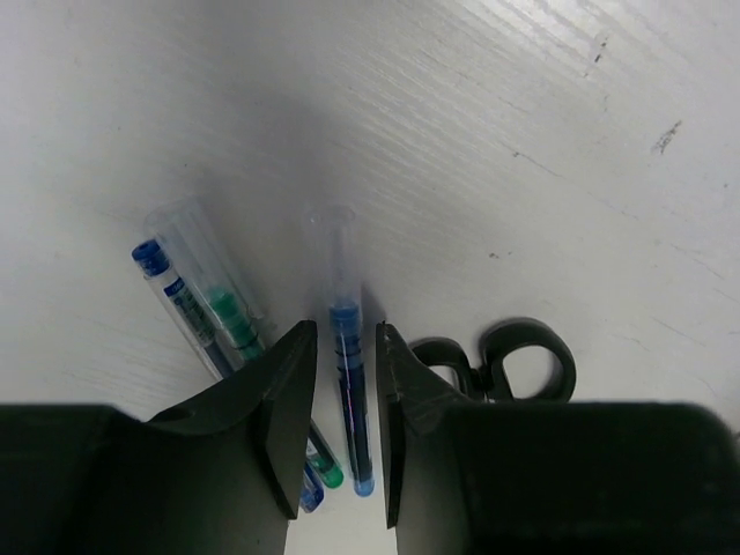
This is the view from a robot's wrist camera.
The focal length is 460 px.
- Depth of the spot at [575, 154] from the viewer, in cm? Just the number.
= 11.9
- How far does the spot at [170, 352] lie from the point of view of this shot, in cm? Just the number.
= 15.9
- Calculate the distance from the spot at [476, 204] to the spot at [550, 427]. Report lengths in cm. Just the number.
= 10.1
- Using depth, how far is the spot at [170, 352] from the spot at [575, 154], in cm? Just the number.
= 14.2
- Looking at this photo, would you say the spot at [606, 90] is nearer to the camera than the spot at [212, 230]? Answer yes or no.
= Yes
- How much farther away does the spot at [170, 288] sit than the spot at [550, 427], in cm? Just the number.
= 10.2
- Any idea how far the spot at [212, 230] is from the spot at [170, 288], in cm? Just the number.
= 2.2
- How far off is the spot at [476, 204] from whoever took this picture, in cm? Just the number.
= 12.7
